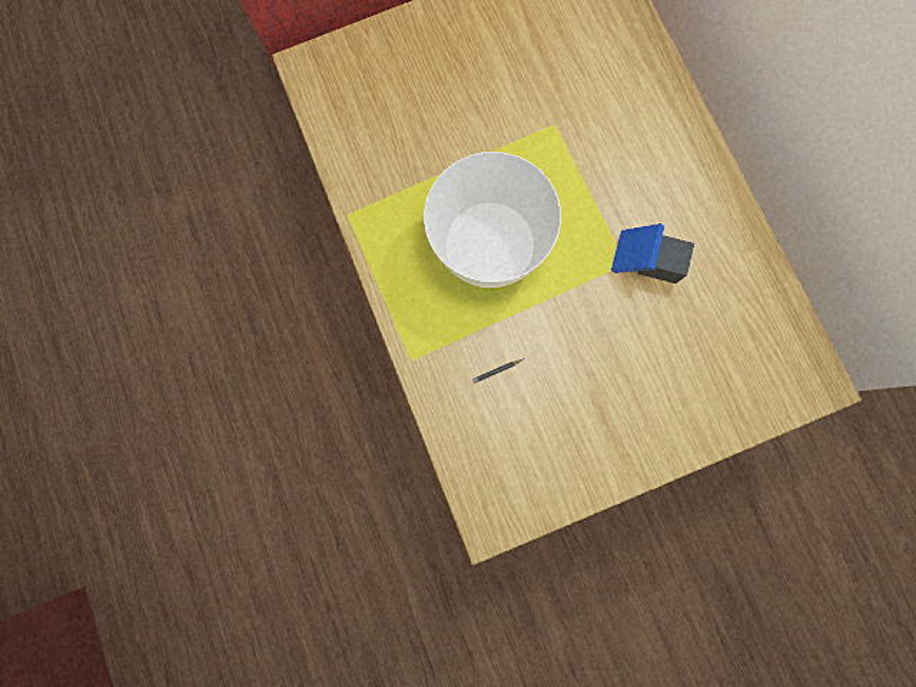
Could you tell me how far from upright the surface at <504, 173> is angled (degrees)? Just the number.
10

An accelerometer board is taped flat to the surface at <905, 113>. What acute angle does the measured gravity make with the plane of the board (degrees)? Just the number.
0

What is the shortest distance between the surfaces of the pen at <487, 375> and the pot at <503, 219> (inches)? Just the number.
4.6

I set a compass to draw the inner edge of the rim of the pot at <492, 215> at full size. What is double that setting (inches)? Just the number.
7.4

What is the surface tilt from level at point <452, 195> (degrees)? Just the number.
78

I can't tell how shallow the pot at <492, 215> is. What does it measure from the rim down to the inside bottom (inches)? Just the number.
4.8

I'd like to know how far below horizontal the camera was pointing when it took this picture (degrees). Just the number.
81

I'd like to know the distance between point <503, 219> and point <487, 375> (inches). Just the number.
10.0

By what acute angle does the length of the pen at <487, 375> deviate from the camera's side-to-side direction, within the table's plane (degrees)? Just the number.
24

